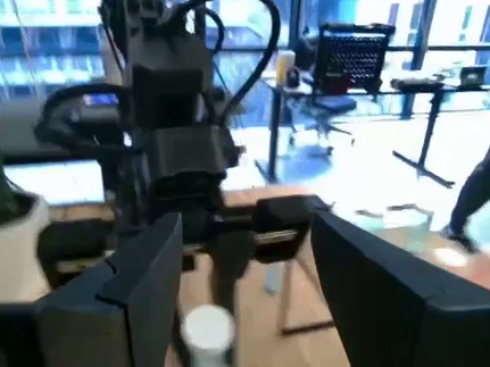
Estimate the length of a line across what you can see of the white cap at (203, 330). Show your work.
Real size ≈ 2.6 cm
Edge pixels: (182, 330), (233, 330)
Size in pixels = 233 - 182 = 51 px
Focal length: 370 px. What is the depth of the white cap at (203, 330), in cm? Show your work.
Depth = focal length * real size / size in pixels = 370 * 2.6 / 51 = 18.9 cm
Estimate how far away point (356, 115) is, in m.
3.868
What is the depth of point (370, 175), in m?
3.110
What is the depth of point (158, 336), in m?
0.078
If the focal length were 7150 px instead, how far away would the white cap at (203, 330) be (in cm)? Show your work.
Depth = focal length * real size / size in pixels = 7150 * 2.6 / 51 = 364.5 cm
